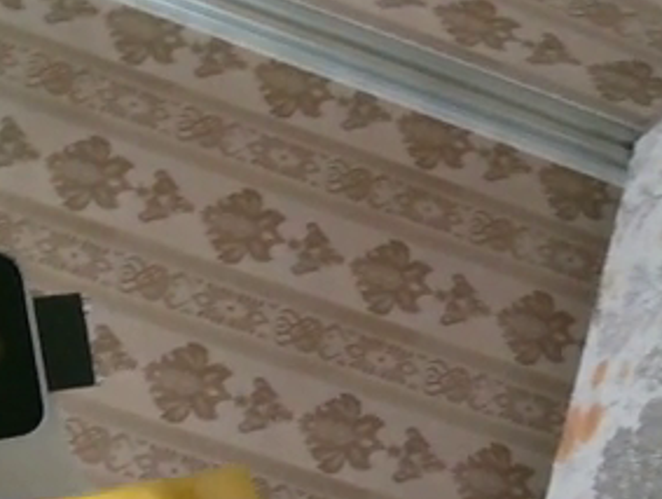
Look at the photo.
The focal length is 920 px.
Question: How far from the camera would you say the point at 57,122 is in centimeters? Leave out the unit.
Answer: 80.3

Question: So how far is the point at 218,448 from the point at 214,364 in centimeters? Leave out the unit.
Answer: 7.0

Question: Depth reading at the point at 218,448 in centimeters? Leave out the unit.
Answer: 74.4

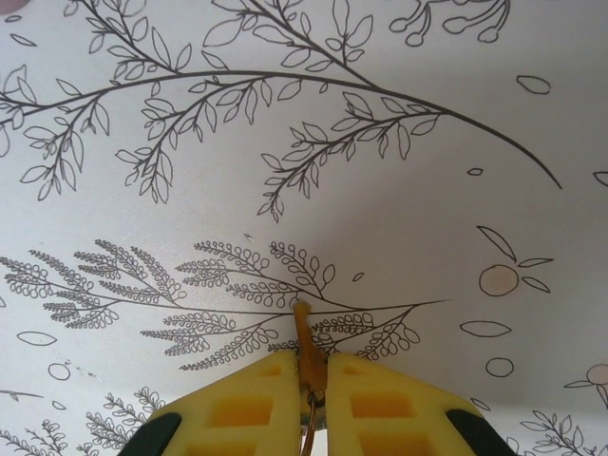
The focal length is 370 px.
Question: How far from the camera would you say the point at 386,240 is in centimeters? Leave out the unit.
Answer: 8.3

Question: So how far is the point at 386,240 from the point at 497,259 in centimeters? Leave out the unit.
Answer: 2.5

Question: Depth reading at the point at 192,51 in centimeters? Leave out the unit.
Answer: 7.7

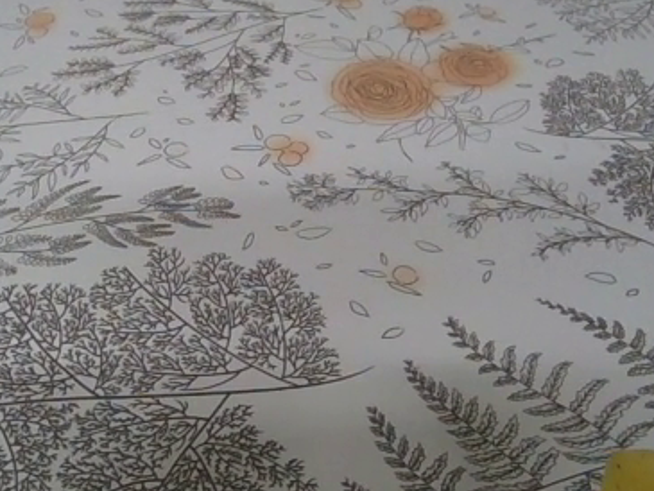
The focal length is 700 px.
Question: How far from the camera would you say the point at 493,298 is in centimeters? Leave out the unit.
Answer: 21.3

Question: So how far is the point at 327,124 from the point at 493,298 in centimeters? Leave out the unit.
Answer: 9.2

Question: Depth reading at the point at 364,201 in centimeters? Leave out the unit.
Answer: 23.6

